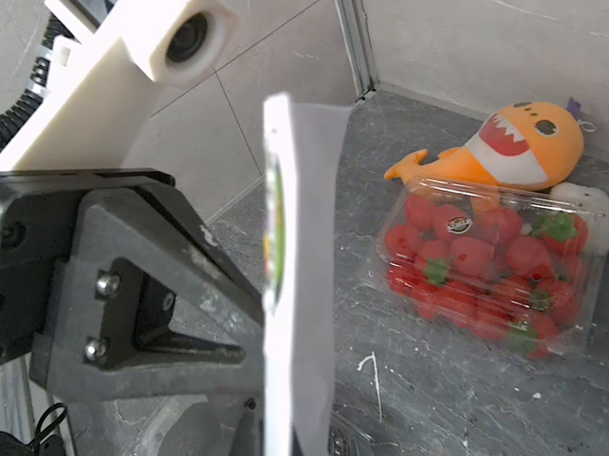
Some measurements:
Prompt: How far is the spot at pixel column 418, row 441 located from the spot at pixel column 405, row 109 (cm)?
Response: 51.6 centimeters

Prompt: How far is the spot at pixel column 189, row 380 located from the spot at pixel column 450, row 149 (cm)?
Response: 56.3 centimeters

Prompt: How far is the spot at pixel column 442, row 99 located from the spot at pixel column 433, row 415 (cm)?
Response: 51.8 centimeters

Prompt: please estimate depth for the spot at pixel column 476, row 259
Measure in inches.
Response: 18.4 inches

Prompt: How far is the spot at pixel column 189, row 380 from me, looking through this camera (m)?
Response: 0.141 meters

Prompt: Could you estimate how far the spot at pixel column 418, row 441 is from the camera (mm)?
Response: 439 millimeters

